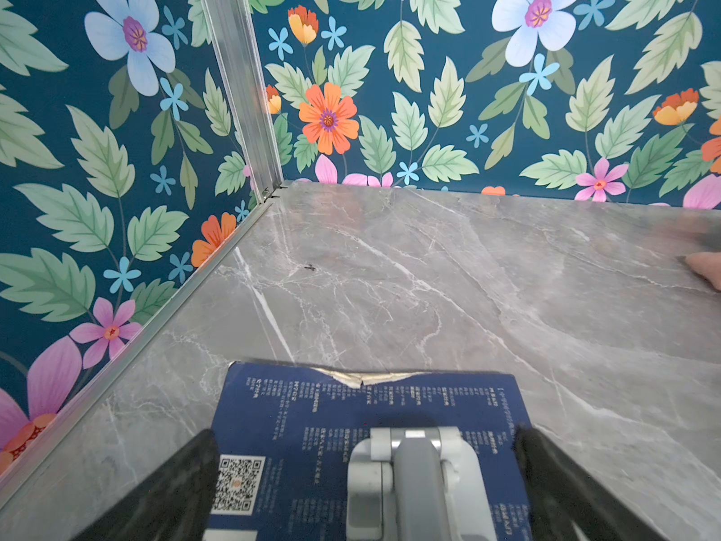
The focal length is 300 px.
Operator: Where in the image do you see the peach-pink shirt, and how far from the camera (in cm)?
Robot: Not in this picture.
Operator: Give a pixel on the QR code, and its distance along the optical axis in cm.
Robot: (237, 485), 15.6 centimeters
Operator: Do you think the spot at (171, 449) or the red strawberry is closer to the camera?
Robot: Red strawberry not visible.
